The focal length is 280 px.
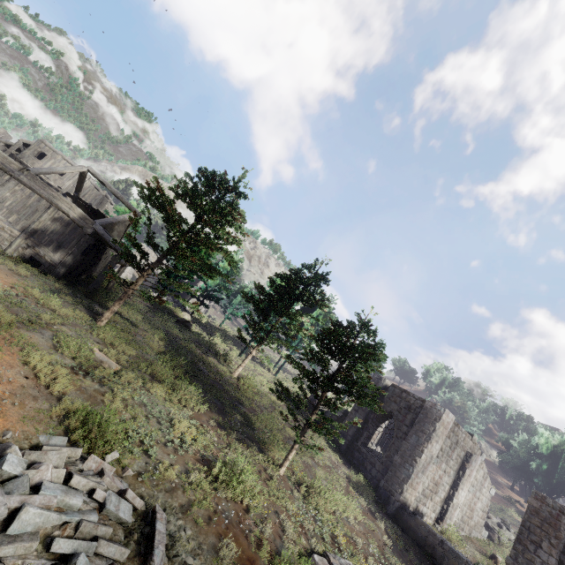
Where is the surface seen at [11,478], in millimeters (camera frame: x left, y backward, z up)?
(4725, -4934, -3430)

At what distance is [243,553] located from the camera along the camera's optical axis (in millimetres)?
6688

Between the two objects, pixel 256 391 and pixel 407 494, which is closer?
pixel 407 494

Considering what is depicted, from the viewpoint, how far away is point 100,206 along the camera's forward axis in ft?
112

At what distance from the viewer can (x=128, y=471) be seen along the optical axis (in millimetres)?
6953

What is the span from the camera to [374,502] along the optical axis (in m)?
15.8

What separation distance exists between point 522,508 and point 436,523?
4081 cm

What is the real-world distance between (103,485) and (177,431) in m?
3.89

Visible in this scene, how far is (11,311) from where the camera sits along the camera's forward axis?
9.82 meters

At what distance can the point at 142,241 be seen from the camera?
7719 centimetres

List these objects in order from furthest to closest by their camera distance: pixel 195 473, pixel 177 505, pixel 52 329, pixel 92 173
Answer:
pixel 92 173 > pixel 52 329 > pixel 195 473 > pixel 177 505

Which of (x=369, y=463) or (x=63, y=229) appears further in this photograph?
(x=369, y=463)

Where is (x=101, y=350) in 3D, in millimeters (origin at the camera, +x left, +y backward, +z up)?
(7354, -11508, -2751)

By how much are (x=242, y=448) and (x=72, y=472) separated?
723 cm

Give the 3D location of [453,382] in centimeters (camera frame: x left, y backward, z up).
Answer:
(-4524, -7481, -2654)

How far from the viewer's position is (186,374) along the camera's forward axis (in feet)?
47.2

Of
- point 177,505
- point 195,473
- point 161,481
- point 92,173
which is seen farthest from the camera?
point 92,173

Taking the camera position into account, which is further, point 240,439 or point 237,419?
point 237,419

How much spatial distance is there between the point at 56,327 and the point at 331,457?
16.3 metres

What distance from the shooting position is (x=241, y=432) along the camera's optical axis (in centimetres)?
1290

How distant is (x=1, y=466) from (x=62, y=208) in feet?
54.5

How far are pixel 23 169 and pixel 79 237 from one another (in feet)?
15.7

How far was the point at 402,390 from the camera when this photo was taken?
20.4 metres
